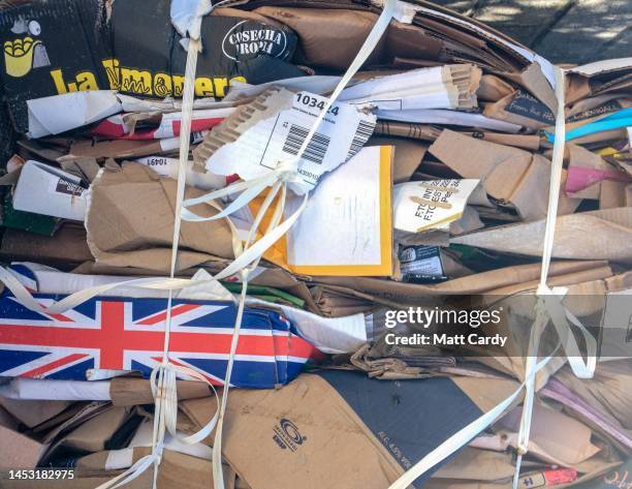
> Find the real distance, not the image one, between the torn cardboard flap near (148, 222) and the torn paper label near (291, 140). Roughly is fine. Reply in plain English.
0.21 m
